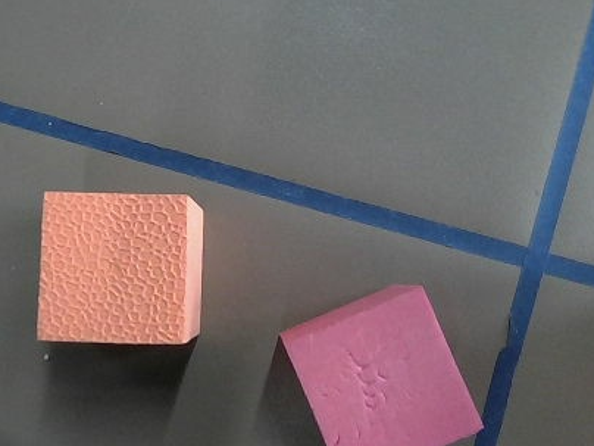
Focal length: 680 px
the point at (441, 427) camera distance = 27.0 cm
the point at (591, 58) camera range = 34.5 cm
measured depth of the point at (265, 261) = 32.9 cm
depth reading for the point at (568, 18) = 34.6 cm
